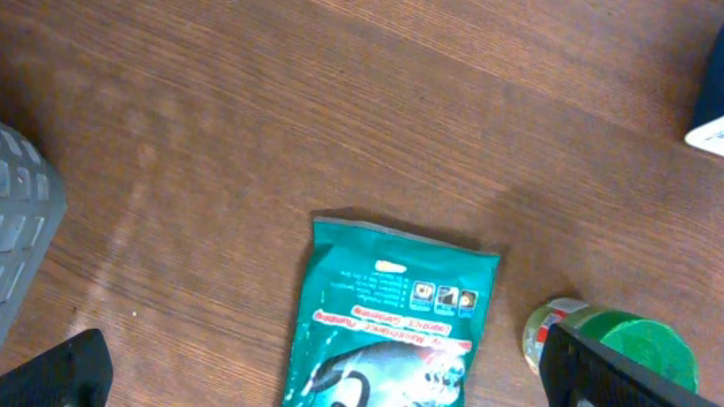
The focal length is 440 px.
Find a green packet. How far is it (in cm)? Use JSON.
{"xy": [398, 286], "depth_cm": 31.2}
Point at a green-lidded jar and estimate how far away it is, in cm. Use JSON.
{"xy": [643, 338], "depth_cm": 25.7}
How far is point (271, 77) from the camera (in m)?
0.346
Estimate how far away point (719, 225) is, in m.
0.353
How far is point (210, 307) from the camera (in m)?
0.328
